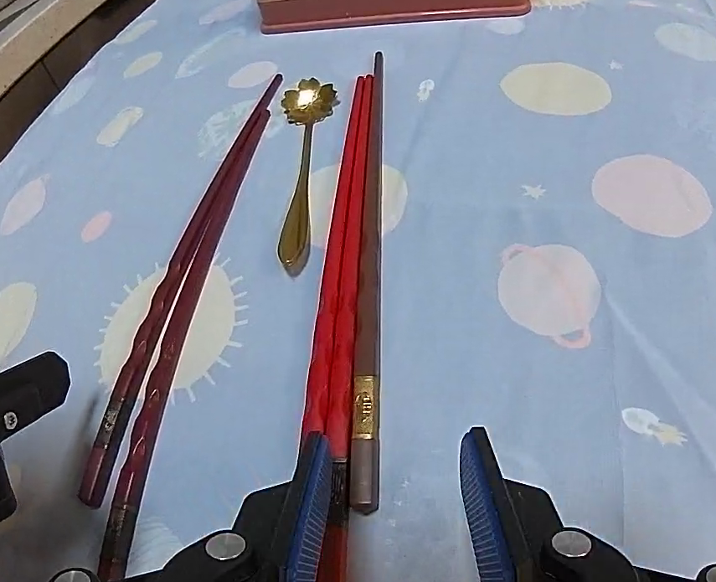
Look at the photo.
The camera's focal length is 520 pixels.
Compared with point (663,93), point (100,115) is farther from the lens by 10 centimetres.
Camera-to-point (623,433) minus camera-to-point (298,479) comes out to 3 centimetres.
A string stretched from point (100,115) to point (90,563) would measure 29 centimetres.
